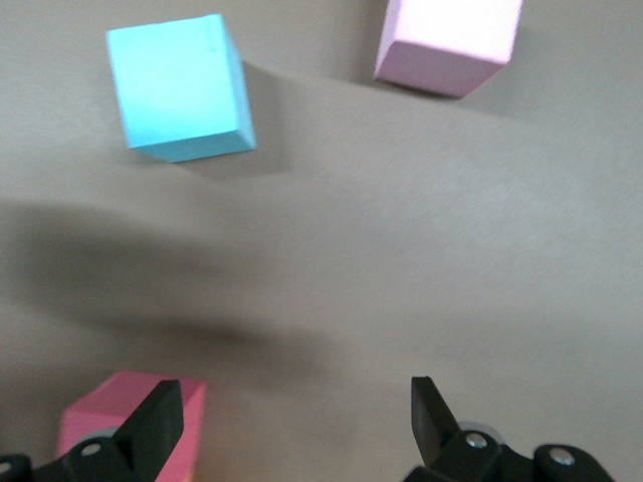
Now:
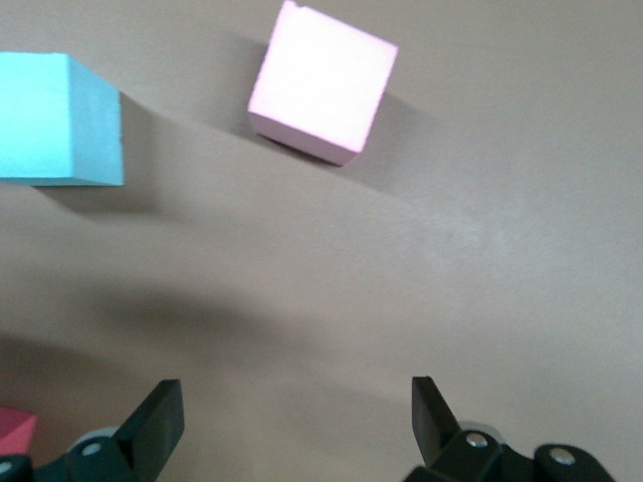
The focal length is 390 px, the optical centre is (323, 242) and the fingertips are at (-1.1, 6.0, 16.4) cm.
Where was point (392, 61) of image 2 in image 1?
out of view
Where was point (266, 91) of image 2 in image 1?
[409, 18]
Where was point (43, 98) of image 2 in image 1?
[202, 60]
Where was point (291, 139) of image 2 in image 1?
[421, 72]
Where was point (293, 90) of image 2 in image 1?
[434, 12]
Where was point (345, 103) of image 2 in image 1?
[487, 16]
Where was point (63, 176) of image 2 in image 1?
[229, 130]
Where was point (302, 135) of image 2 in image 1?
[445, 57]
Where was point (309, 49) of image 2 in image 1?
out of view
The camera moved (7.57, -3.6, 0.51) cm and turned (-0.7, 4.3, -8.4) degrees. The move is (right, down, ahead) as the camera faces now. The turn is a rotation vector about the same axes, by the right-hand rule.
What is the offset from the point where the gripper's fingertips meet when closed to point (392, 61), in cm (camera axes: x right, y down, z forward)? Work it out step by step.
Same point in image 1: out of view, so can't triangulate
Depth by eye ~ 20.4 cm
Right of the camera = (x - centre x) * depth / focal length = (392 - 323) * 20.4 / 390 = 3.6 cm
Down from the camera = (y - centre y) * depth / focal length = (61 - 242) * 20.4 / 390 = -9.5 cm
From the fingertips = (right, down, depth) - fingertips = (3.6, -9.5, 20.4) - (-1.1, 6.0, 16.4) = (4.7, -15.5, 4.0) cm
Between the fingers? no
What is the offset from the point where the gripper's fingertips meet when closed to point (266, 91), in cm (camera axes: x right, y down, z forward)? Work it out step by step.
Same point in image 1: (409, 18)
Lens distortion: small
Corrected for the turn = (409, 18) rotated by (0.7, -4.3, 8.4) degrees = (411, 28)
Shift in x = 411 - 266 = 145 px
Pixels from centre = 411 - 323 = 88 px
Depth = (focal length * move right - pixels from centre * move ahead) / shift = (390 * 7.57 - 88 * 0.51) / 145 = (2952.3 - 44.88) / 145 = 2907.42 / 145 = 20.1 cm
Right of the camera = (x - centre x) * depth / focal length = (266 - 323) * 20.1 / 390 = -2.9 cm
Down from the camera = (y - centre y) * depth / focal length = (91 - 242) * 20.1 / 390 = -7.8 cm
From the fingertips = (right, down, depth) - fingertips = (-2.9, -7.8, 20.1) - (-1.1, 6.0, 16.4) = (-1.8, -13.8, 3.7) cm
Between the fingers? no
